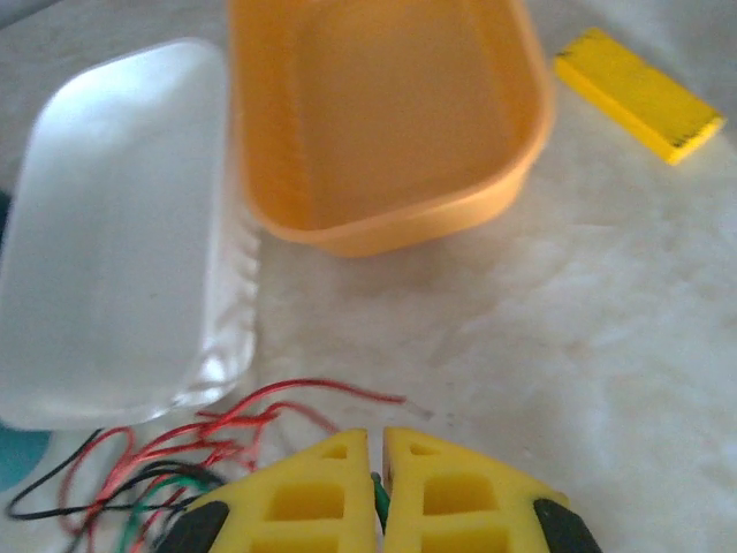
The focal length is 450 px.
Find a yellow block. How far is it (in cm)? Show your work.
Location: (637, 92)
Endpoints: (570, 43), (702, 144)
Apparent size = √((702 - 570)² + (144 - 43)²) = 166 px
Physical size ≈ 9.2 cm
Distance from the camera = focal length × physical size / apparent size = 450 × 9.2 / 166 = 24.9 cm
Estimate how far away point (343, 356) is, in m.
0.27
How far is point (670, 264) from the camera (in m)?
0.23
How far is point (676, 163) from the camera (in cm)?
24.1
